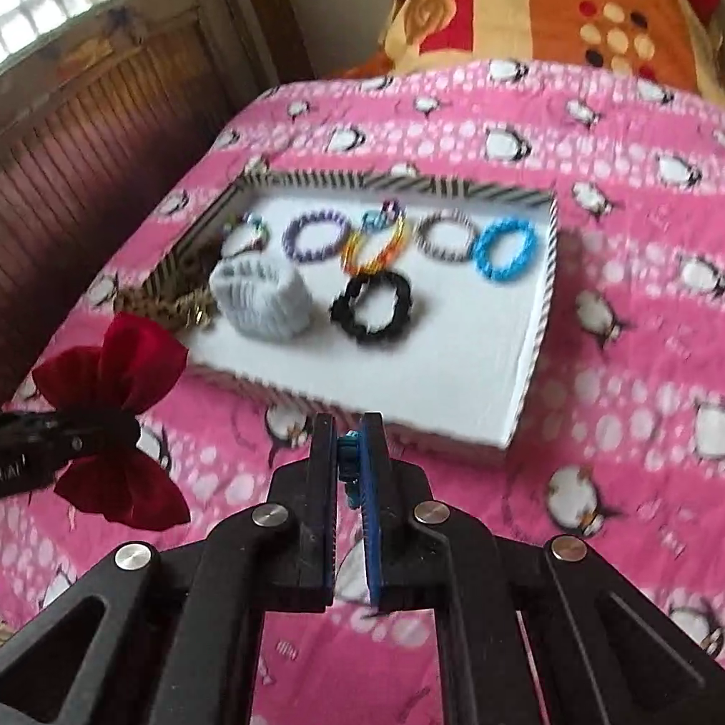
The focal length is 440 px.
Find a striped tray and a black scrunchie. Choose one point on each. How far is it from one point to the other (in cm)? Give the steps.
Striped tray: at (454, 383), depth: about 27.7 cm
Black scrunchie: at (342, 315), depth: about 32.7 cm
Difference in the image plane: about 8.4 cm
Depth difference = 32.7 - 27.7 = 5.0 cm
Straight-line distance = sqrt(difference in the image plane^2 + depth difference^2) = sqrt(8.4^2 + 5.0^2) = 9.8 cm
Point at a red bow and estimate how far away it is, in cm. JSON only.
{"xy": [136, 364], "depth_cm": 19.9}
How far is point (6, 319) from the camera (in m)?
0.47
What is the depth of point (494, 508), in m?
0.22
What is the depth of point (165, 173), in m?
0.69
